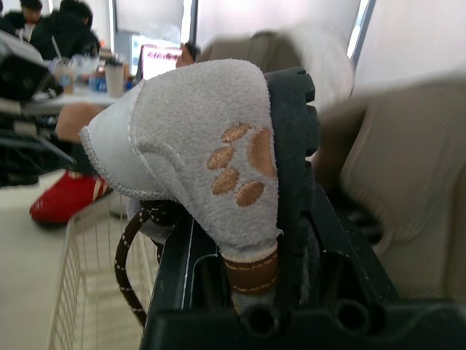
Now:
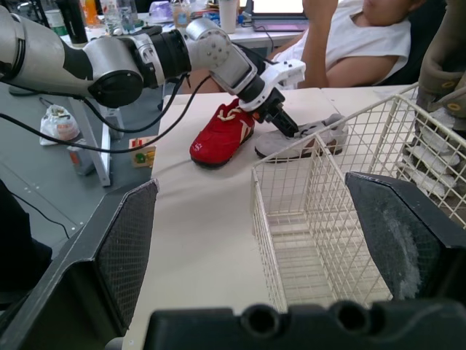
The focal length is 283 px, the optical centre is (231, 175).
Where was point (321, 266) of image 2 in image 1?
hidden
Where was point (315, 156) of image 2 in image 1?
hidden
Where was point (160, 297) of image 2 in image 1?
out of view
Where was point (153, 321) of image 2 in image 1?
on the gripper
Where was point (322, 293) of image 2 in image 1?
hidden
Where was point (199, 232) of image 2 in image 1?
[15, 302]
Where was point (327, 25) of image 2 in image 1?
hidden
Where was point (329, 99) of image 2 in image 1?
hidden
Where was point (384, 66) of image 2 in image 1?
hidden
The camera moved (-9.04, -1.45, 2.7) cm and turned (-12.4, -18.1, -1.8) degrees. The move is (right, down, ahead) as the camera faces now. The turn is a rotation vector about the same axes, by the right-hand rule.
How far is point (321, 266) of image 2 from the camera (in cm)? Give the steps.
Same point in image 1: hidden, so can't triangulate
Estimated depth: about 33.0 cm
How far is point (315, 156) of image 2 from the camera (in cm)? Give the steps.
Same point in image 1: hidden, so can't triangulate
Estimated depth: about 29.6 cm
